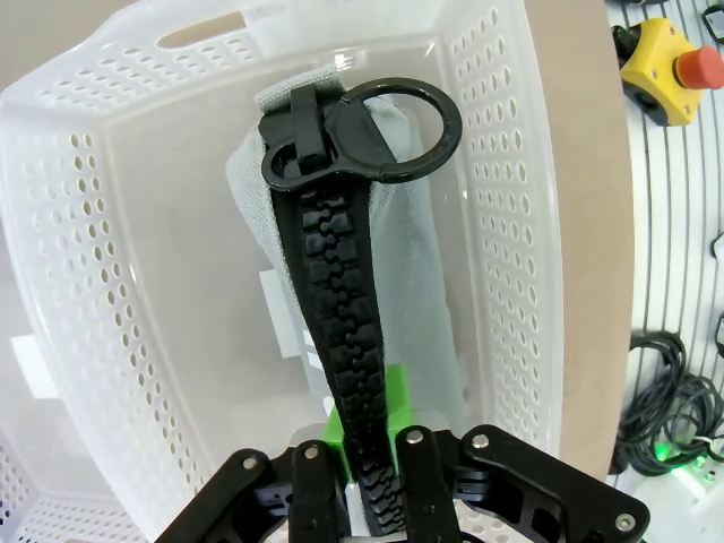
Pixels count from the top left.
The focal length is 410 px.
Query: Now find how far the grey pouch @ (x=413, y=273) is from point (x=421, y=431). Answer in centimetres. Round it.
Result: Roughly 8 centimetres
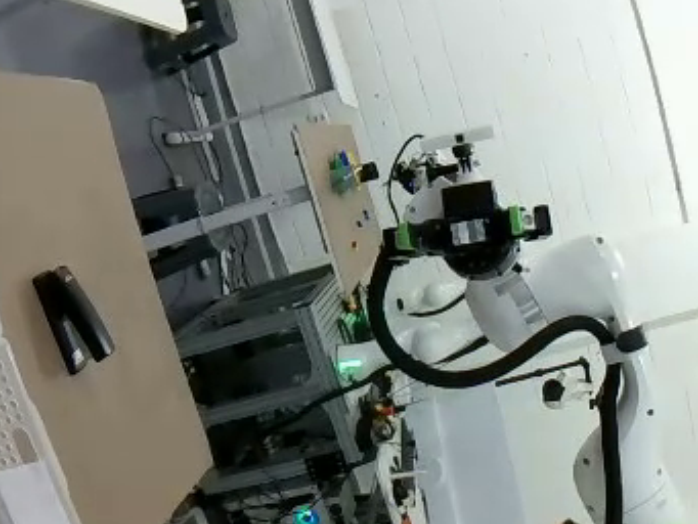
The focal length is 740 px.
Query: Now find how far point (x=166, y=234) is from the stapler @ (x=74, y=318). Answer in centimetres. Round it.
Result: Roughly 172 centimetres
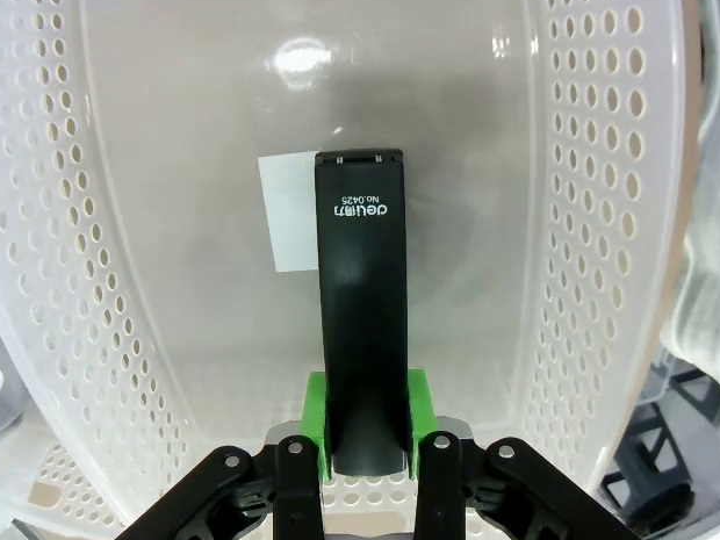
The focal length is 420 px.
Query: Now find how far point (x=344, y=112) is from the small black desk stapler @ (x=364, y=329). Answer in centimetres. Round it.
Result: Roughly 8 centimetres
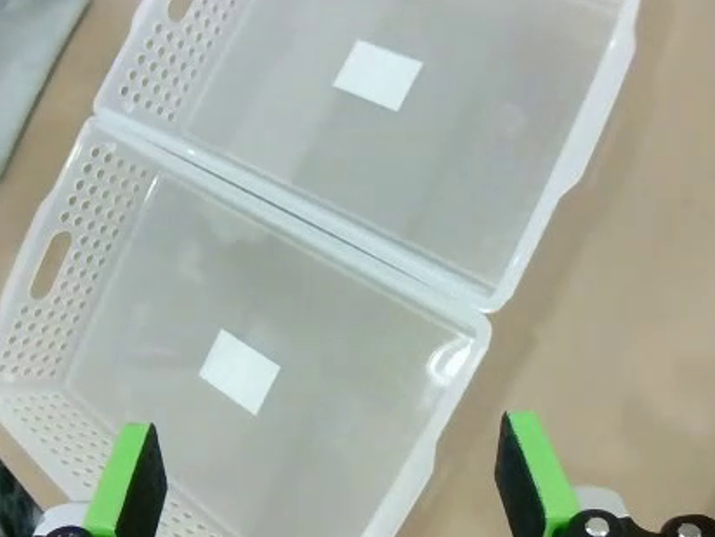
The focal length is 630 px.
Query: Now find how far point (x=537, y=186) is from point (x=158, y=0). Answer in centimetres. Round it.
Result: Roughly 27 centimetres
